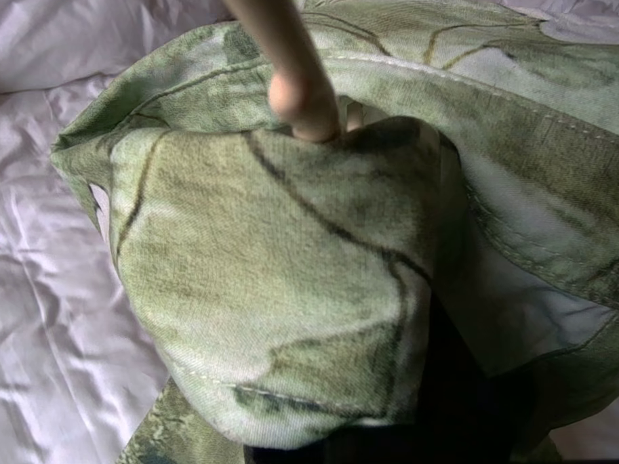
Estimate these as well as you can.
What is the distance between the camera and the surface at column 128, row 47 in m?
0.814 meters.
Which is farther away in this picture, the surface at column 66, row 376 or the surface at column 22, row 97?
The surface at column 22, row 97.
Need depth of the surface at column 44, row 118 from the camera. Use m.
0.694 meters.
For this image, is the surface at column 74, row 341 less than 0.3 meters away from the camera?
No.
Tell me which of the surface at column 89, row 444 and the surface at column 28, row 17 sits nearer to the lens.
The surface at column 89, row 444.
